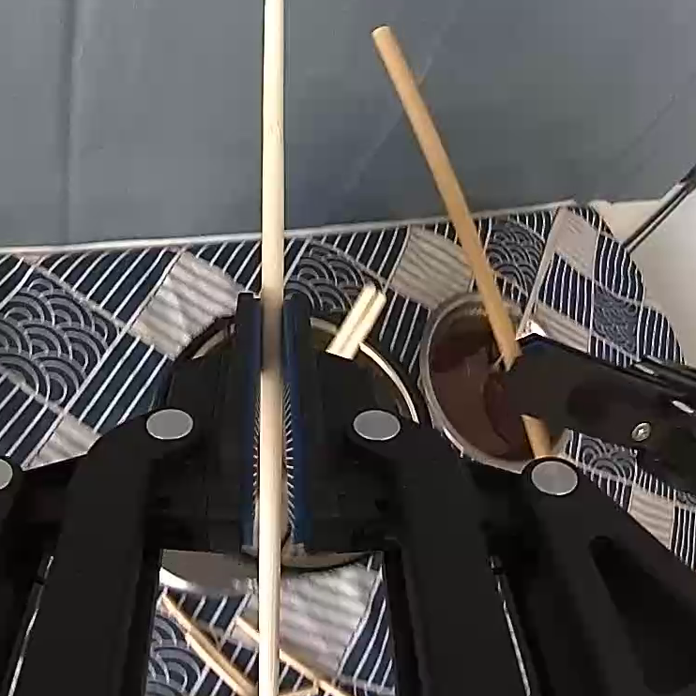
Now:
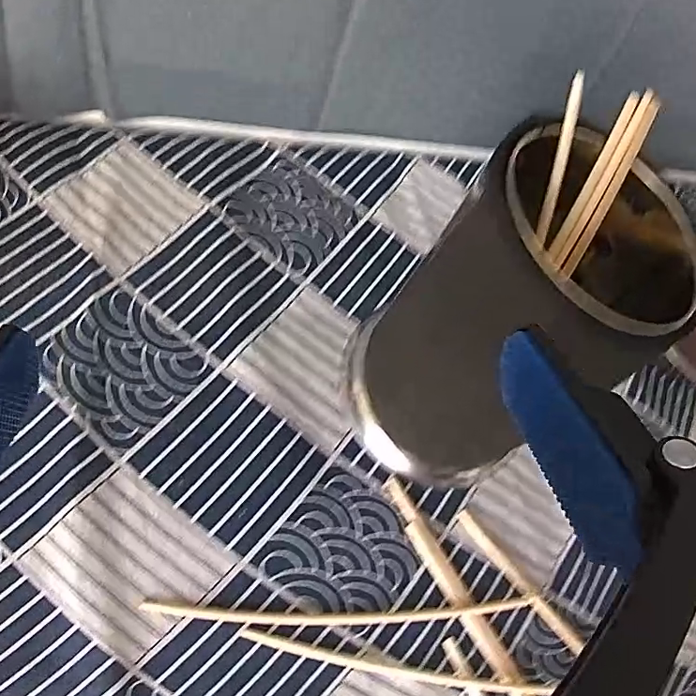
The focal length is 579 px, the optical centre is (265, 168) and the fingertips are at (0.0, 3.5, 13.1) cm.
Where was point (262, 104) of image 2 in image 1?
[7, 225]
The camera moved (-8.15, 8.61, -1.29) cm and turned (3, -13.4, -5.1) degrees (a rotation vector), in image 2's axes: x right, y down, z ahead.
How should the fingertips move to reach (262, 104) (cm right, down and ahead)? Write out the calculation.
Same point in image 1: (7, 225)
Lens distortion: large, but it has little effect on this depth
Corrected for the turn = (7, 225) rotated by (-3, 13.4, 5.1) degrees = (150, 235)
Shift in y = 235 - 104 = 131 px
Pixels from centre = 235 - 168 = 67 px
Depth = (focal length × move down - pixels from centre × move ahead) / shift = (579 × 8.61 - 67 × (-1.29)) / 131 = (4985.19 - (-86.43)) / 131 = 5071.62 / 131 = 38.7 cm
Right of the camera = (x - centre x) × depth / focal length = (262 - 265) × 38.7 / 579 = -0.2 cm
Down from the camera = (y - centre y) × depth / focal length = (104 - 168) × 38.7 / 579 = -4.3 cm
Offset = (right, down, depth) - fingertips = (-0.2, -4.3, 38.7) - (0.0, 3.5, 13.1) = (-0.2, -7.8, 25.6) cm
Between the fingers? no
